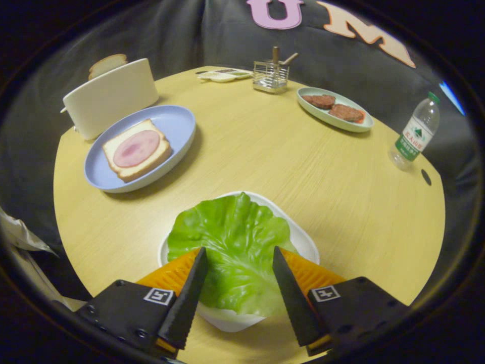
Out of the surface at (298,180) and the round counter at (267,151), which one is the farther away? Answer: The round counter at (267,151).
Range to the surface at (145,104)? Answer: 31.6 centimeters.
